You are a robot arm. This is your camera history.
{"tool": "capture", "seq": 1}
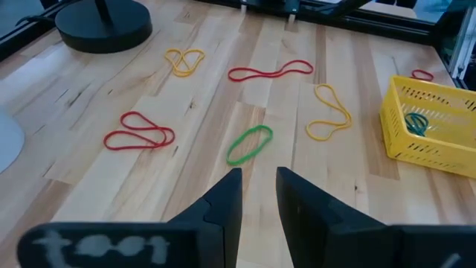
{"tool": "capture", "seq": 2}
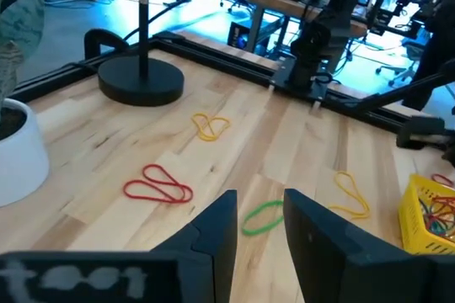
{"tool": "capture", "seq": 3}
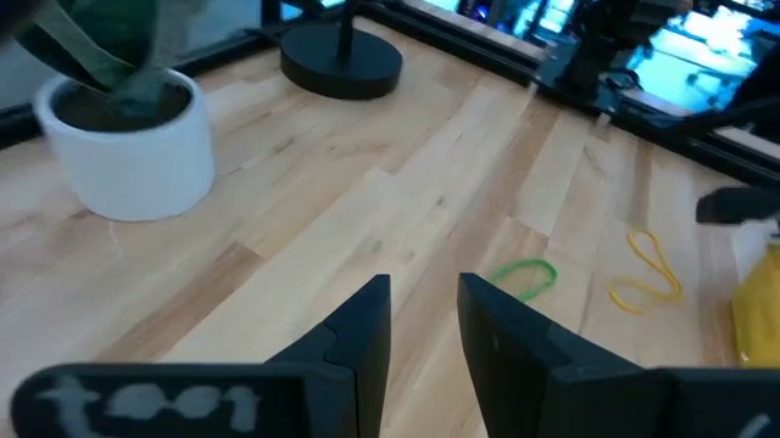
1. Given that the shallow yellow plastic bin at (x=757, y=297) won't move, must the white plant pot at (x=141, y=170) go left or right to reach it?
right
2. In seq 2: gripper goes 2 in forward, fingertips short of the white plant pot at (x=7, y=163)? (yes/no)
Yes.
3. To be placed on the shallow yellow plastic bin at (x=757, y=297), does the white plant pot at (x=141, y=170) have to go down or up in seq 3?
down
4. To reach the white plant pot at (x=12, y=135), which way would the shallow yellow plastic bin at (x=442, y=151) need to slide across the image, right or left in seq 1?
left
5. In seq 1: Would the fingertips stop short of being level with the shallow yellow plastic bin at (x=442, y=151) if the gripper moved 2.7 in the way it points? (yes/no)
Yes.
